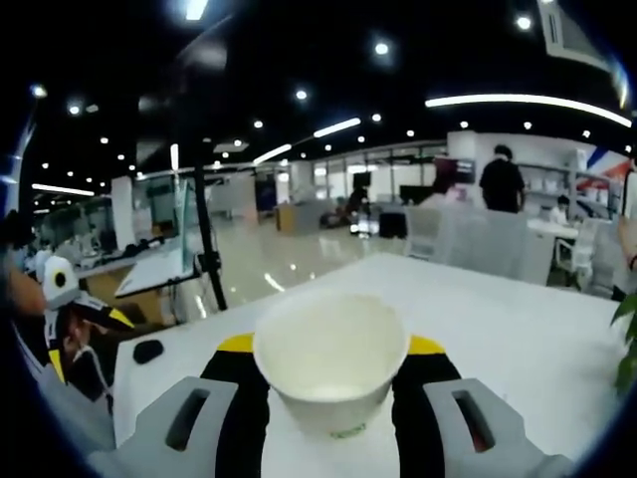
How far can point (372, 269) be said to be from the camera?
33.85 inches

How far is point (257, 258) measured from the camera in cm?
378.8

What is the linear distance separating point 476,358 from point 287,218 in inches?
213.88

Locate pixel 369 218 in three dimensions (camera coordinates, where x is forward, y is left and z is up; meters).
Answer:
(5.416, -1.084, 0.606)

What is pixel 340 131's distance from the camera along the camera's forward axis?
5409 mm

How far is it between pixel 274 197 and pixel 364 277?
5.566 m

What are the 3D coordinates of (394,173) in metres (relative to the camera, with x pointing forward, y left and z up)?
(5.534, -1.874, 1.921)

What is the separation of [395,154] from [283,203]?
346.4 centimetres

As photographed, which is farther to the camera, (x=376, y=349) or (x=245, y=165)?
(x=245, y=165)

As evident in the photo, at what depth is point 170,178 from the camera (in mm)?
4942

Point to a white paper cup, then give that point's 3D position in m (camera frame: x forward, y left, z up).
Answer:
(331,368), at (0.113, -0.002, -0.078)

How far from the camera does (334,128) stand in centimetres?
407.9

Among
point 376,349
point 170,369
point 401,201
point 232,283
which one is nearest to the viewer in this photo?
point 376,349

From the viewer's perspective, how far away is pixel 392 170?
17.959 ft

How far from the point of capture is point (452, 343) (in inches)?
14.83

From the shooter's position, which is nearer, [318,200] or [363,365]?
[363,365]

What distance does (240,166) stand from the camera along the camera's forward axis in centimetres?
553.7

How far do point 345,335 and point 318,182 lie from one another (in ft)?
19.787
